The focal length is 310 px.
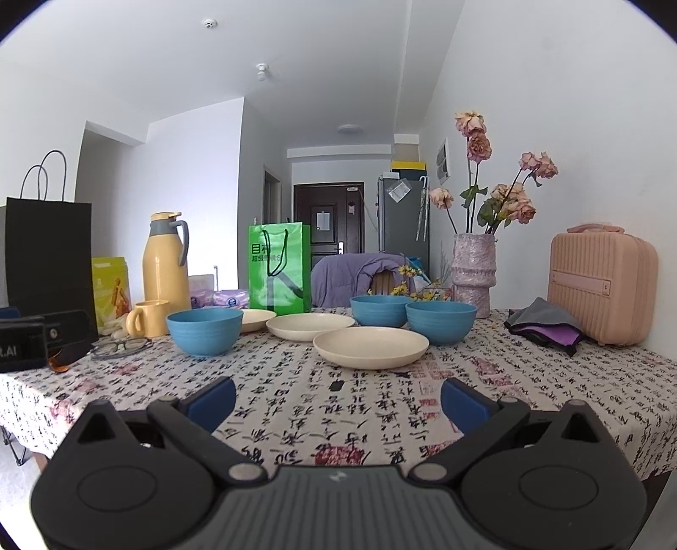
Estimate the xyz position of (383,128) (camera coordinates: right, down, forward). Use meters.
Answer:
(0.630, -2.530, 3.967)

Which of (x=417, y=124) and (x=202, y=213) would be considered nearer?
(x=202, y=213)

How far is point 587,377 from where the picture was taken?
14.77 inches

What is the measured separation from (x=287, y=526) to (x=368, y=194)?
18.012 feet

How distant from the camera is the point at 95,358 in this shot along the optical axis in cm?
47.6

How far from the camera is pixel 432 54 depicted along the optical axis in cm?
193.9

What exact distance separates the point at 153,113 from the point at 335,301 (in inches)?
137.35

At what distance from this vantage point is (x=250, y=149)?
3.30m

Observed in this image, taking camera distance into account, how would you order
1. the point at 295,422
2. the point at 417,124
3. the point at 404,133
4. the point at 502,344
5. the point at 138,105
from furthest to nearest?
1. the point at 404,133
2. the point at 417,124
3. the point at 138,105
4. the point at 502,344
5. the point at 295,422

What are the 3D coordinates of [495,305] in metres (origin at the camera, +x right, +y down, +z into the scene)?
(0.832, 0.000, 1.539)

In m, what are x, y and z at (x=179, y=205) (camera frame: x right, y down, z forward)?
(-1.829, -1.144, 3.132)

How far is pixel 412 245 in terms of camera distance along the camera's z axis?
3.50 m

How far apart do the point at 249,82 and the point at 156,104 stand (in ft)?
3.87

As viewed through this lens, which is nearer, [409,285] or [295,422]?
[295,422]

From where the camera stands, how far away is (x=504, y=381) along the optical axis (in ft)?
1.33

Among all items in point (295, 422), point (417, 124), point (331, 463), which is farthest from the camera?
point (417, 124)

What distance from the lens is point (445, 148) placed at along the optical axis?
2349mm

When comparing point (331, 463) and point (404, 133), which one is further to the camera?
point (404, 133)

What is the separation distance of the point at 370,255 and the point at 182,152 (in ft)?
9.46

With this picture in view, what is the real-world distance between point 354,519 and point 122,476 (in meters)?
0.05

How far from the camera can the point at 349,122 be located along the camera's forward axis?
377.8cm

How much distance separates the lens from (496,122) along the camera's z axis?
1.30m

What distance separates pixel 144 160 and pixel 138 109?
69.6cm
